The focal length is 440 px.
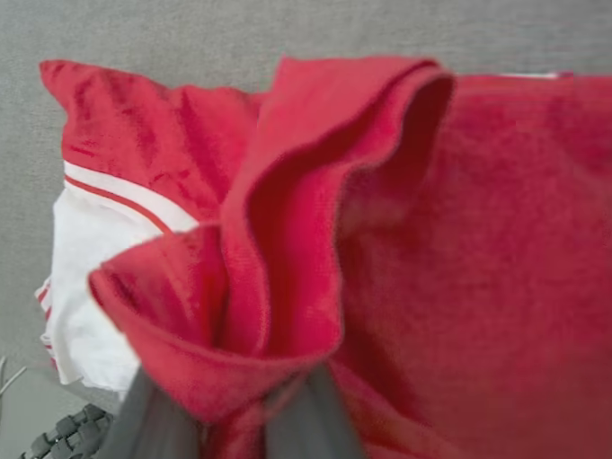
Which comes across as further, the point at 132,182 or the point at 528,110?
the point at 132,182

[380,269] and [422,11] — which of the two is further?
[422,11]

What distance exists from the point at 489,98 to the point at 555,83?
1.9cm

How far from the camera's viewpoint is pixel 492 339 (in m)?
0.15

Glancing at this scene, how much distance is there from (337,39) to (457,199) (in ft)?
0.31

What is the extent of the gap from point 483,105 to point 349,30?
7.5cm

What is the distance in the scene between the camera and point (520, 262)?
0.15 metres

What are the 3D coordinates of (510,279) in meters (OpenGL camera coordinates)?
(0.063, -0.016, -0.149)

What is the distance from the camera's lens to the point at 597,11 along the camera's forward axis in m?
0.16

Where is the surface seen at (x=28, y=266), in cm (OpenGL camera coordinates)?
(-18.6, -2.5, -26.7)

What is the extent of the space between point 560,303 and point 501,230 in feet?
0.09

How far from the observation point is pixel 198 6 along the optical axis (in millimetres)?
243

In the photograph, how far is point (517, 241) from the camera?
150 mm

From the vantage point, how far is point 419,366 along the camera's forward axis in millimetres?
149

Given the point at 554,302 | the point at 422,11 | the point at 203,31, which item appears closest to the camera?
the point at 554,302

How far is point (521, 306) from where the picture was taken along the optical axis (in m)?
0.15

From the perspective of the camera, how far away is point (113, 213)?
21.2 cm

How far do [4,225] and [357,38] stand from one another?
0.27 metres

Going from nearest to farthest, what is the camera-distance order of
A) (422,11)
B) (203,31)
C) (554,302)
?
(554,302), (422,11), (203,31)

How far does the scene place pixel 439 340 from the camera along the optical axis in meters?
0.15

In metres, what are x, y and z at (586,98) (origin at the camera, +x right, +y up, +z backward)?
(0.085, 0.040, -0.148)

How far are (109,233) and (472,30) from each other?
0.18 metres
